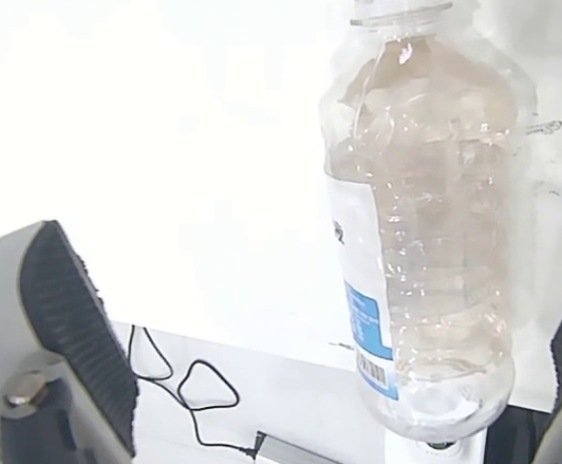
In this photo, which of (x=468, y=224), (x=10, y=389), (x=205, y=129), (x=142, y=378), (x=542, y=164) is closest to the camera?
(x=10, y=389)

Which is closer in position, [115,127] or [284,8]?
[284,8]

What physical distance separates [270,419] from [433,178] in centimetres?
127.1

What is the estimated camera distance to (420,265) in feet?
0.551

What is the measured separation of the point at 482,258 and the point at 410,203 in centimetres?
4.4

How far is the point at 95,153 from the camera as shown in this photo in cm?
27.4

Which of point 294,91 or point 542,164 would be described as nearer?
point 542,164

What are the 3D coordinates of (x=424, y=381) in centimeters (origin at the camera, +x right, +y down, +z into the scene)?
(5.4, 5.6, 18.5)

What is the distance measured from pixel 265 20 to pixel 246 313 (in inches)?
6.19

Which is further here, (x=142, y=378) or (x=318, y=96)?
(x=142, y=378)

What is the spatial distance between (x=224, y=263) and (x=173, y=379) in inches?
46.23

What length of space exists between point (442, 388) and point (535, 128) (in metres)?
0.106

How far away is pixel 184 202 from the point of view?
268mm

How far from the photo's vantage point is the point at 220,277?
28.4 centimetres

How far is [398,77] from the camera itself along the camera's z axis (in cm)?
15.2

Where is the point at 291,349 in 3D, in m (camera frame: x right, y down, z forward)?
(0.006, 0.068, 0.293)

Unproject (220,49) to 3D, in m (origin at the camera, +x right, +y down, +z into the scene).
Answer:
(-0.026, -0.078, 0.220)

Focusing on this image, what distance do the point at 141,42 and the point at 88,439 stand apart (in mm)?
194

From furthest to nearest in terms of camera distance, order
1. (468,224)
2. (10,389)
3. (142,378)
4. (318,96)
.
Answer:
(142,378)
(318,96)
(468,224)
(10,389)

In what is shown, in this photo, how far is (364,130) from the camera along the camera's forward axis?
0.155 metres

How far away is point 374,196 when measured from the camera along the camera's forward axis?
158 mm

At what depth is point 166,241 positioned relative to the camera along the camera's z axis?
0.286 m

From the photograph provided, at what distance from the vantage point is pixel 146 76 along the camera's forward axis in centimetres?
24.0
